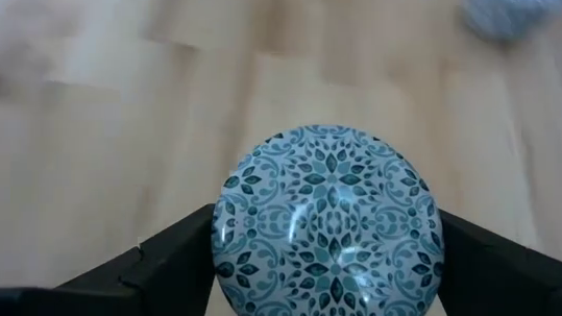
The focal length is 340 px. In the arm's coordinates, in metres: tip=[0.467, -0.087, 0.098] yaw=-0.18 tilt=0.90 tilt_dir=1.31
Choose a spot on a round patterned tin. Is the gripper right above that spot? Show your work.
Round patterned tin: at (325, 232)
Where the gripper would land: (321, 219)
Error right in the picture ≈ -0.004 m
Error up in the picture ≈ -0.013 m
Picture right, in the arm's axes = (cos(yaw), sin(yaw)) = (cos(-0.18), sin(-0.18)) = (0.984, -0.179)
Picture up, in the arm's axes = (-sin(yaw), cos(yaw)) = (0.179, 0.984)
Move = error right · picture right + error up · picture up = -0.004 · (0.984, -0.179) + (-0.013) · (0.179, 0.984) = (-0.006, -0.012) m
Target = tip + move = (0.467, -0.087) + (-0.006, -0.012) = (0.461, -0.099) m
Distance to move = √((-0.006)² + (-0.012)²) = 0.013 m
Lined up (within 0.02 m)? 0.013 < 0.02, so yes
